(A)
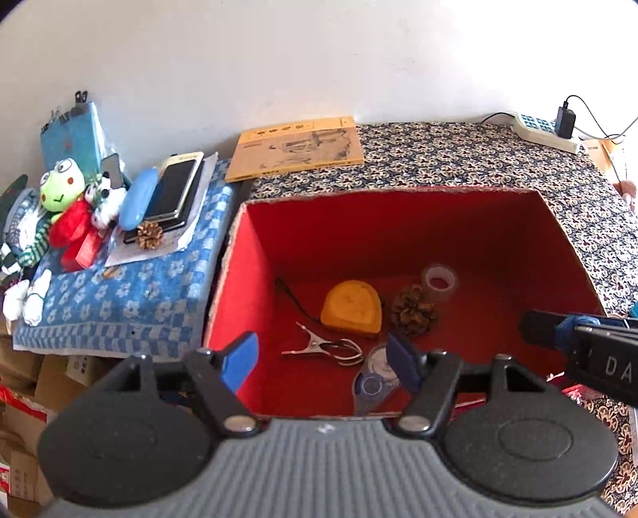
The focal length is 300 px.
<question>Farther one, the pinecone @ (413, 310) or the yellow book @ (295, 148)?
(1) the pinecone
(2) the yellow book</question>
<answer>2</answer>
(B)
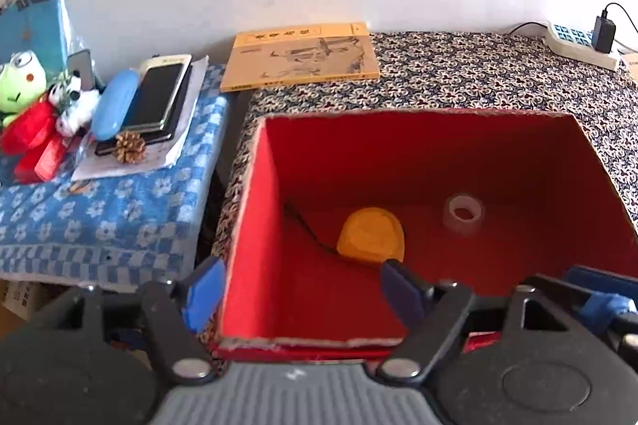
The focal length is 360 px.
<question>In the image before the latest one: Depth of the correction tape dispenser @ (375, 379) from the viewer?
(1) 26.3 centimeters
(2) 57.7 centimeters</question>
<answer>1</answer>
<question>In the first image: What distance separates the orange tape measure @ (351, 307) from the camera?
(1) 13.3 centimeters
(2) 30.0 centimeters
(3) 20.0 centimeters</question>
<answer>2</answer>
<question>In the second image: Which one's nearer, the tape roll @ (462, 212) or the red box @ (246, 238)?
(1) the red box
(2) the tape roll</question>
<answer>1</answer>
